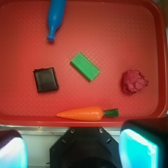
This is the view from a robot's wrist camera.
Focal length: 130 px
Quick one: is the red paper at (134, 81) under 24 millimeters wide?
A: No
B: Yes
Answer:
A
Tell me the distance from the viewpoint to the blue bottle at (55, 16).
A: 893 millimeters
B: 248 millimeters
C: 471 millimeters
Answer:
B
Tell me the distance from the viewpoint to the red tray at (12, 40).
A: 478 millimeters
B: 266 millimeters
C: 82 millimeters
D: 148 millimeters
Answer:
B
